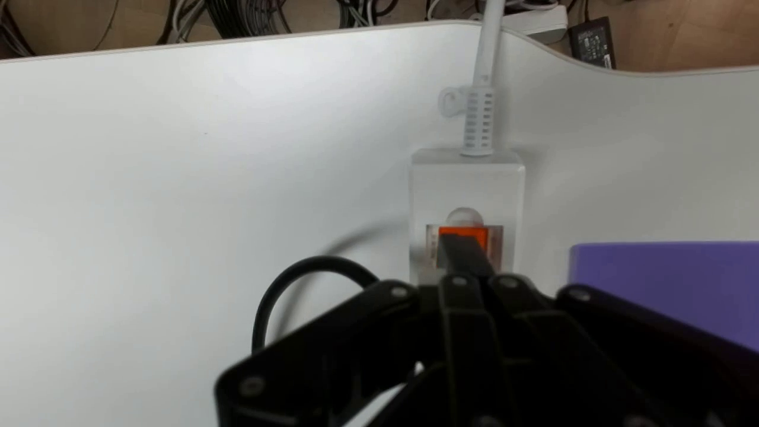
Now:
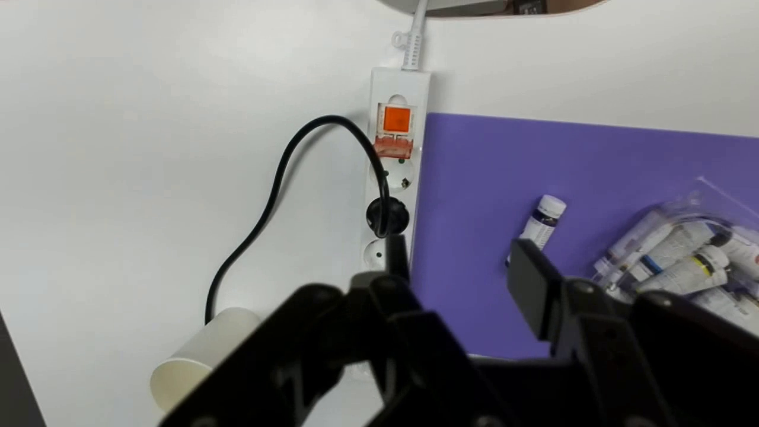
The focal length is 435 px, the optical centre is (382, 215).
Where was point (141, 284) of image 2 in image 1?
out of view
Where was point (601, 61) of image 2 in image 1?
out of view
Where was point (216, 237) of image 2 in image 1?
out of view
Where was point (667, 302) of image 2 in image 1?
on the gripper
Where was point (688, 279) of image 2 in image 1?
out of view
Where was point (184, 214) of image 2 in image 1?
[182, 397]
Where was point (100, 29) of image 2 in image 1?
[31, 113]
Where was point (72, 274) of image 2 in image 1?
out of view
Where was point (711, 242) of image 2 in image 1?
out of view
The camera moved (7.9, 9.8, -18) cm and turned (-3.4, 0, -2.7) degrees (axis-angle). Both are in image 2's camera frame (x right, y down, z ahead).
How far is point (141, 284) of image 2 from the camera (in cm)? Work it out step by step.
Same point in image 1: out of view, so can't triangulate
Depth ≈ 52.0 cm
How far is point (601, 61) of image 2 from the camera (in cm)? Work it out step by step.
Same point in image 1: out of view, so can't triangulate
Depth ≈ 36.7 cm
